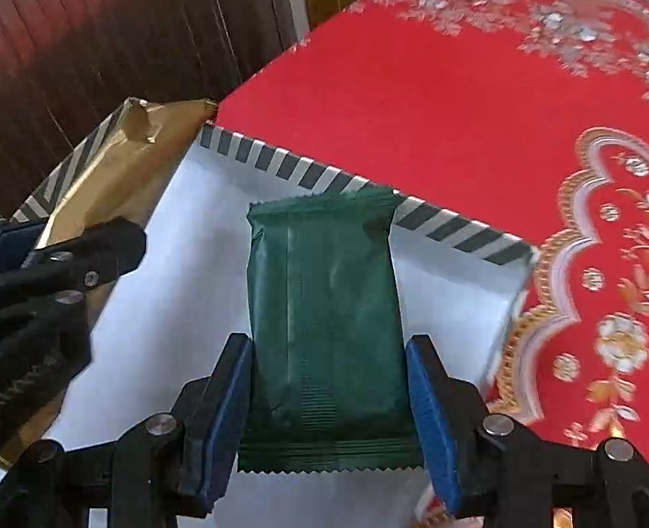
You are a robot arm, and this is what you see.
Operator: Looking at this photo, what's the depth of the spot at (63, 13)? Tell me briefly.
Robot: Looking through the camera, the spot at (63, 13) is about 11.3 inches away.
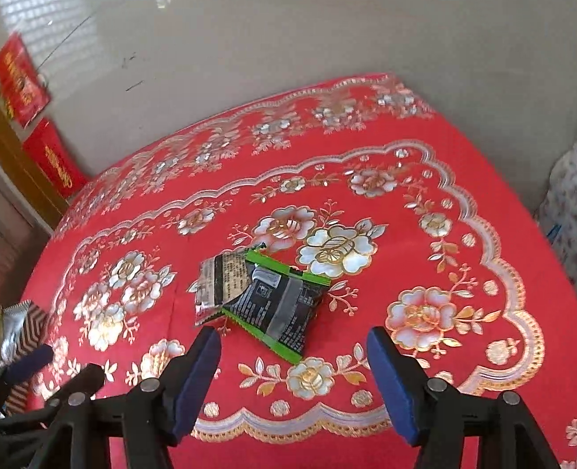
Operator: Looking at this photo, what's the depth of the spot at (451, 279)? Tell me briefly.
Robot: Looking through the camera, the spot at (451, 279) is about 6.6 inches away.
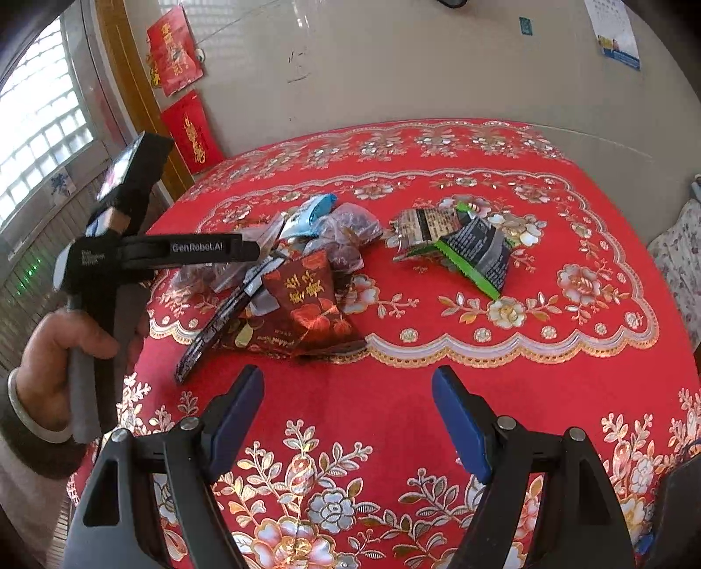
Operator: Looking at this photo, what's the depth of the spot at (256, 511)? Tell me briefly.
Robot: Looking through the camera, the spot at (256, 511) is about 4.6 inches away.
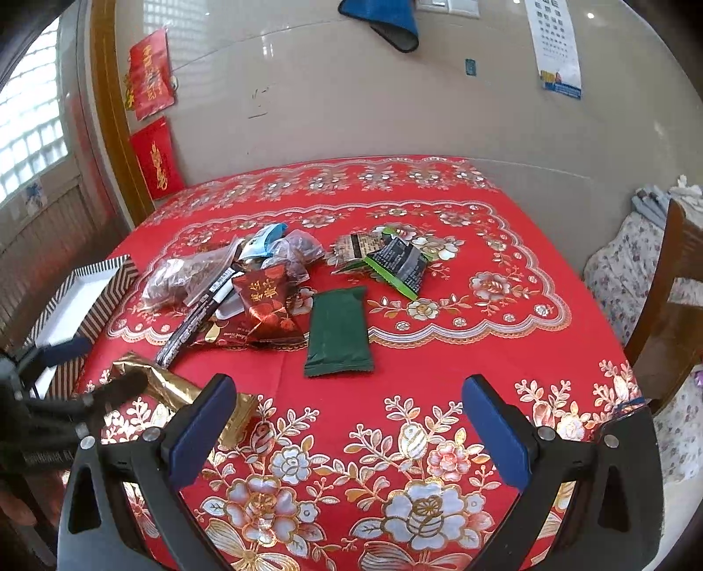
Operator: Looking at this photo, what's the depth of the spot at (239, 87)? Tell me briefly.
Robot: Looking through the camera, the spot at (239, 87) is about 19.8 inches away.
